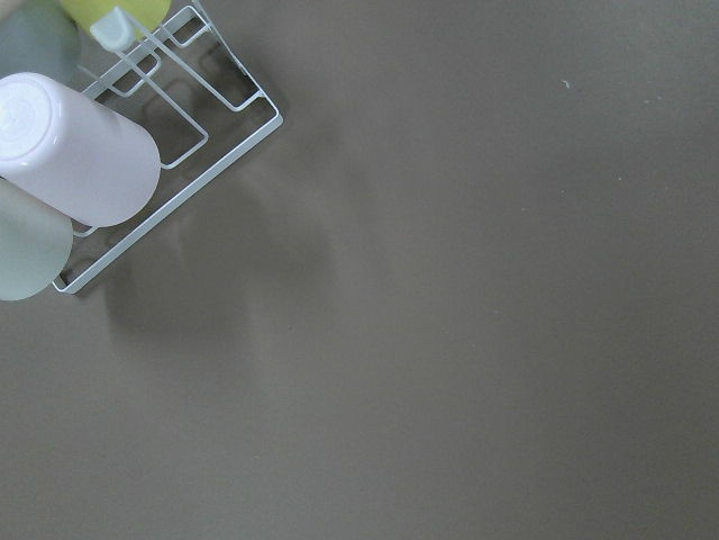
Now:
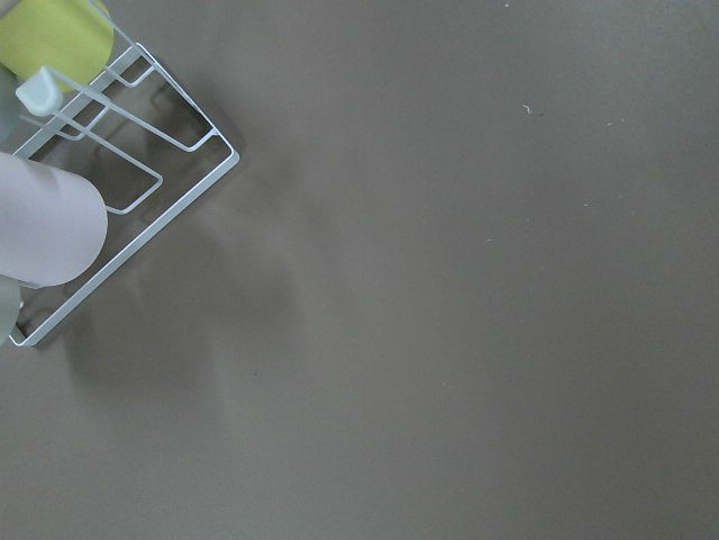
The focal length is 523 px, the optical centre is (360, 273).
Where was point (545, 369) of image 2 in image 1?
[573, 335]
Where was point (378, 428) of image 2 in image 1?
[407, 385]
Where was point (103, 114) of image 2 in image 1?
[156, 69]
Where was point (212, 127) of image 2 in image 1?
[259, 89]
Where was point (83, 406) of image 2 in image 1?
[120, 353]
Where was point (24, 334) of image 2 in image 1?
[65, 282]
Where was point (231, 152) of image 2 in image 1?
[276, 114]
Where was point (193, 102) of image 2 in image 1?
[241, 65]
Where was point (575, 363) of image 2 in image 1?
[603, 331]
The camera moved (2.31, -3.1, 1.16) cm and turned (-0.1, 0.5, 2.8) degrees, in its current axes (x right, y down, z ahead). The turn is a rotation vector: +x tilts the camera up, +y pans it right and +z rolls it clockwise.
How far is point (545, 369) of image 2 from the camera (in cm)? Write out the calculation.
Same point in image 1: (573, 335)
Lens distortion: small
Corrected for the turn = (573, 335) rotated by (0.1, -0.5, -2.8) degrees = (570, 324)
Disparity in y = 324 - 369 = -45 px
Pixels from centre = 324 - 273 = 51 px
Depth = (focal length * move down - pixels from centre * move ahead) / disparity = (523 * (-3.1) - 51 * 1.16) / (-45) = (-1621.3 - 59.16) / (-45) = -1680.46 / (-45) = 37.3 cm
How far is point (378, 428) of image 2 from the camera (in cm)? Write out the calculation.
Same point in image 1: (407, 385)
Lens distortion: small
Corrected for the turn = (407, 385) rotated by (0.1, -0.5, -2.8) degrees = (408, 382)
Disparity in y = 382 - 428 = -46 px
Pixels from centre = 382 - 273 = 109 px
Depth = (focal length * move down - pixels from centre * move ahead) / disparity = (523 * (-3.1) - 109 * 1.16) / (-46) = (-1621.3 - 126.44) / (-46) = -1747.74 / (-46) = 38.0 cm
